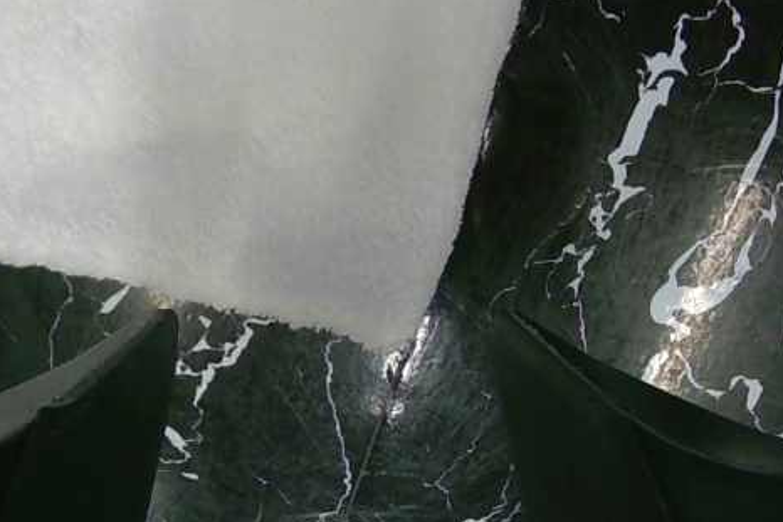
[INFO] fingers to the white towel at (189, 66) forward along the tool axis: 3 inches
